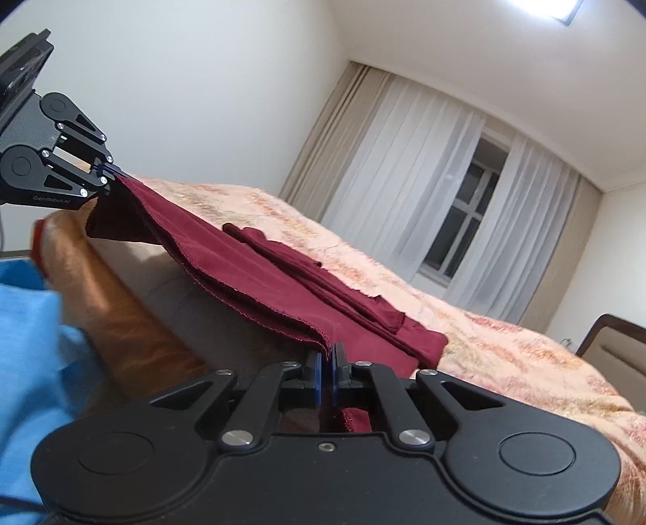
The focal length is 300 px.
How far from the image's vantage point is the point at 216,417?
0.231ft

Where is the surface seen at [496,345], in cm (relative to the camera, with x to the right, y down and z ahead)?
(52.5, 20.8, 81.5)

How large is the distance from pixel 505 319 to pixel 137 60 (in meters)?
3.648

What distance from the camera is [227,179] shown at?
7.559 feet

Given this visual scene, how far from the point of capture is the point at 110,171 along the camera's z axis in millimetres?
209

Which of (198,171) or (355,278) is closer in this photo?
(355,278)

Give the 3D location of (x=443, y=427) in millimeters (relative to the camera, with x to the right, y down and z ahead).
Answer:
(29, 38, 66)

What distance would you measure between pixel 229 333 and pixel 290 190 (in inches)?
120.51

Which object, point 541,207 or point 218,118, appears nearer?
point 218,118

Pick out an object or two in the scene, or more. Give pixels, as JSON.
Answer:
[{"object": "window", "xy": [464, 218]}]

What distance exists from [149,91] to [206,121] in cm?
55.3

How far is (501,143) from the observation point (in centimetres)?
261.1

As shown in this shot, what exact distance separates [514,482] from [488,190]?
397.9 centimetres

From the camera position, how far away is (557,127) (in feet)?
6.612

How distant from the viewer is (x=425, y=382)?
8.3 cm

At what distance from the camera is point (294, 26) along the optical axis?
1807mm

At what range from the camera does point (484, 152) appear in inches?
115.14

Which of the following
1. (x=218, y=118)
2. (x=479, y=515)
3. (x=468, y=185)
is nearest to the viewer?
(x=479, y=515)
